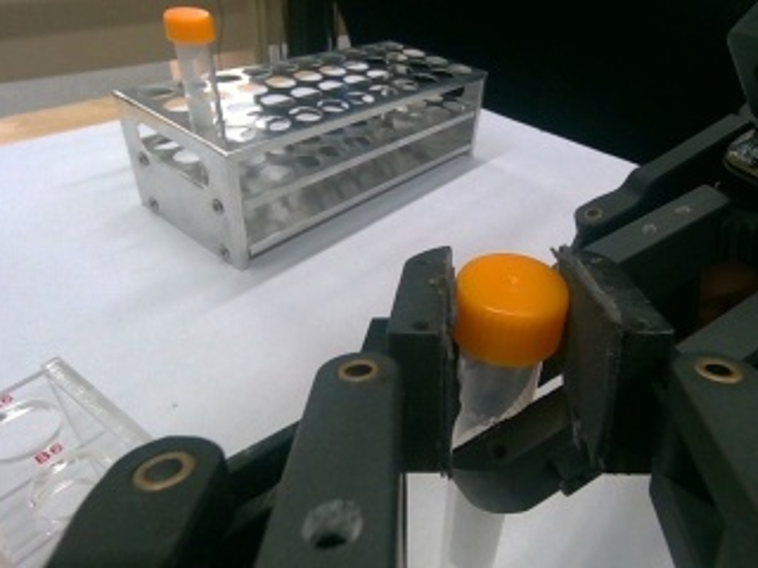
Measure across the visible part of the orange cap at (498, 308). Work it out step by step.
Physical span ≈ 1.9 cm
Opposite edges: (459, 307), (565, 312)
Apparent span = √((565 − 459)² + (312 − 307)²) = 106 px
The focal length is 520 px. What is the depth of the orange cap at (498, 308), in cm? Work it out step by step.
Depth = focal length × physical span ÷ apparent span = 520 × 1.9 ÷ 106 = 9.3 cm
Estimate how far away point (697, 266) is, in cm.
13.8
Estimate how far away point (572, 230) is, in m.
0.380
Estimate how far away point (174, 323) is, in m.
0.259
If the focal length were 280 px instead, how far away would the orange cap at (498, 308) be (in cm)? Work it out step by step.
Depth = focal length × physical span ÷ apparent span = 280 × 1.9 ÷ 106 = 5.0 cm
